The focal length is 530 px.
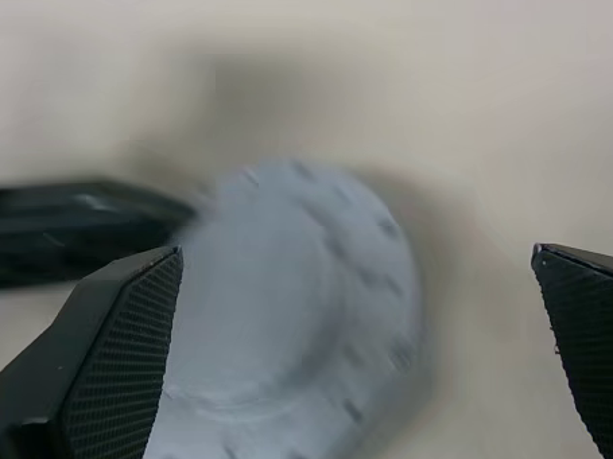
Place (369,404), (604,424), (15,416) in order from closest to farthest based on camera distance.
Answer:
(15,416)
(604,424)
(369,404)

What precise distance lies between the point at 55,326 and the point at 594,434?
81 mm

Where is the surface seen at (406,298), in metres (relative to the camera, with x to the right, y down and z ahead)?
(0.027, 0.019, 0.146)

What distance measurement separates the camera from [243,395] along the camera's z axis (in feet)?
0.456

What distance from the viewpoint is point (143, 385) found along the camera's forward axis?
80 millimetres

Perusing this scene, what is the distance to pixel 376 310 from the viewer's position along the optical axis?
0.478 feet

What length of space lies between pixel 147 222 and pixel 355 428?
0.262ft

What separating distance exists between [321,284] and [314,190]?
0.033m

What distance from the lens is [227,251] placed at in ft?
0.508

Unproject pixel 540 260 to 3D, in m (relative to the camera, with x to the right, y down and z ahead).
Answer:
(0.044, 0.006, 0.101)

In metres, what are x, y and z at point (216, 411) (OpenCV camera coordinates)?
(-0.024, 0.049, 0.144)

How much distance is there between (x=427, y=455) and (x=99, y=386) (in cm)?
10.8

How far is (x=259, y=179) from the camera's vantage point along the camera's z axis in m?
0.171

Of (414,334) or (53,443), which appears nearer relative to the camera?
(53,443)

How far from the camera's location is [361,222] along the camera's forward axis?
6.16 inches

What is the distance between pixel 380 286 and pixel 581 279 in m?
0.066

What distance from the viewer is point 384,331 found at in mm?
143

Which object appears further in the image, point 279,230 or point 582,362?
point 279,230

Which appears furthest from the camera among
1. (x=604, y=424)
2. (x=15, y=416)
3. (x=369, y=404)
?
(x=369, y=404)

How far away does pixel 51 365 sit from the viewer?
0.063m

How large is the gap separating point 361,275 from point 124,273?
82mm

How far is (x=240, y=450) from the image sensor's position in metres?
0.140

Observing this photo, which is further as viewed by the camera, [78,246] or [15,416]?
[78,246]
